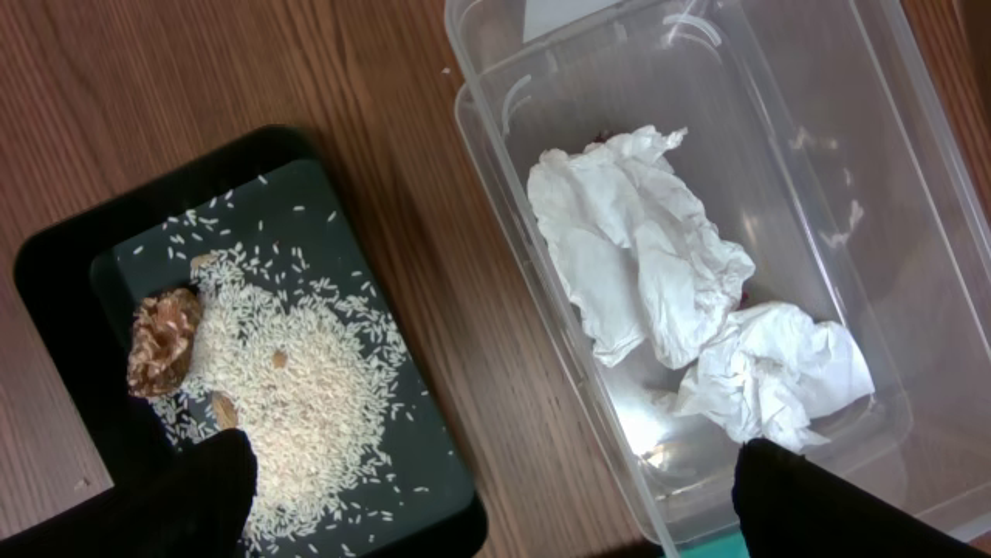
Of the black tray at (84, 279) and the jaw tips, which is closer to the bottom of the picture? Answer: The jaw tips.
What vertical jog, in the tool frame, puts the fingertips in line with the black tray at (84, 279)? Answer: 64 mm down.
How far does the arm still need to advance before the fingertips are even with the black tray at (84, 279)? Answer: Roughly 209 mm.
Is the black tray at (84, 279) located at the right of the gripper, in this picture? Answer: No.
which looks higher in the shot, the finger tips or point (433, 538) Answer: The finger tips.
